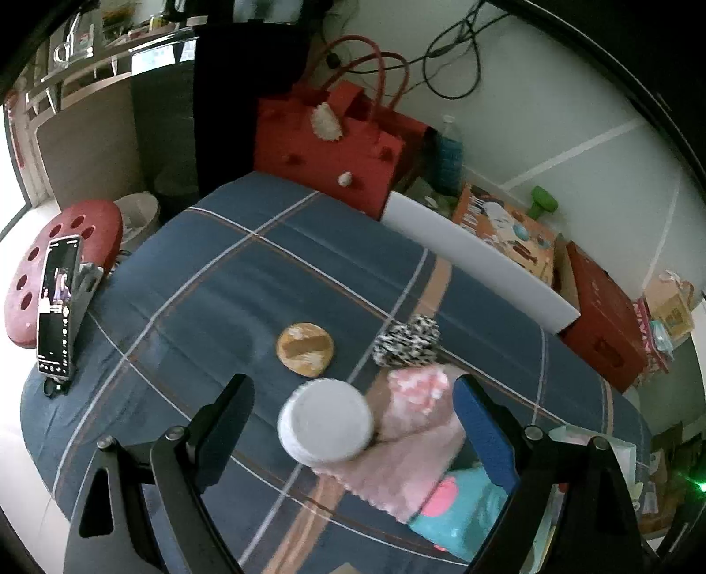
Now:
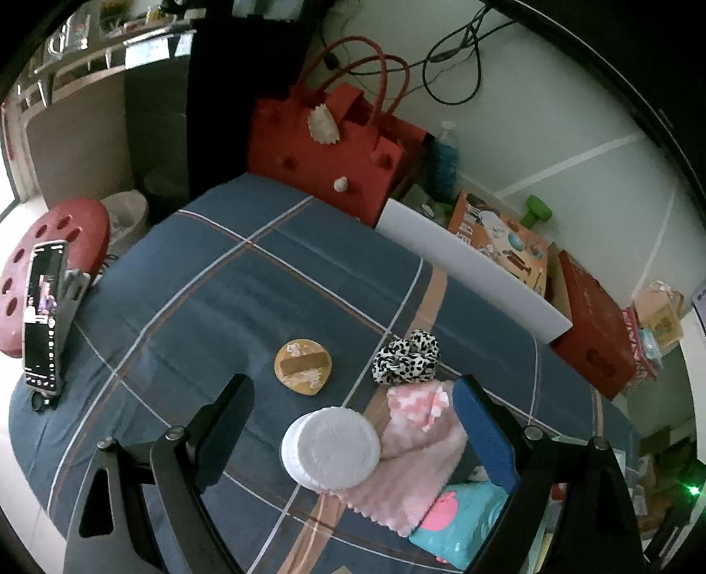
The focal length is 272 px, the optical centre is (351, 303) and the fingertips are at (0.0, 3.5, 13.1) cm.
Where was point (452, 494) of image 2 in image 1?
[451, 479]
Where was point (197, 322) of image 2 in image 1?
[205, 310]
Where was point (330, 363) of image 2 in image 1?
[331, 346]
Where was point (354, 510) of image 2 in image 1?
[352, 492]
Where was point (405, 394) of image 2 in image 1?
[405, 377]
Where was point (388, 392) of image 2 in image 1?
[389, 375]
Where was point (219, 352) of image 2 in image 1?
[225, 337]
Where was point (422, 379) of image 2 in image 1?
[422, 361]
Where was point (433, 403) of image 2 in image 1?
[433, 385]
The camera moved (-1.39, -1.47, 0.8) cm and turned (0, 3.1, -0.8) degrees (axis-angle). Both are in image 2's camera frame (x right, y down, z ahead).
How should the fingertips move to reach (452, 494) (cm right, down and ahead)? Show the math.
Same point in image 1: (451, 479)
Lens distortion: too large to triangulate
Estimated depth ~ 18.5 cm
Right of the camera ~ 9.0 cm
Down from the camera ~ 17.0 cm
From the fingertips = (right, down, depth) - fingertips = (9.0, 17.0, 18.5) - (0.0, 3.5, 13.1) = (9.0, 13.5, 5.4) cm
If I closed now, would that point be between the fingertips? no
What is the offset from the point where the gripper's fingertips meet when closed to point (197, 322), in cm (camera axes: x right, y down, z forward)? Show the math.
Same point in image 1: (205, 310)
Lens distortion: too large to triangulate
Estimated depth ~ 24.2 cm
Right of the camera ~ -15.5 cm
Down from the camera ~ 1.9 cm
From the fingertips = (right, down, depth) - fingertips = (-15.5, 1.9, 24.2) - (0.0, 3.5, 13.1) = (-15.5, -1.6, 11.1) cm
If I closed now, would that point be between the fingertips? no
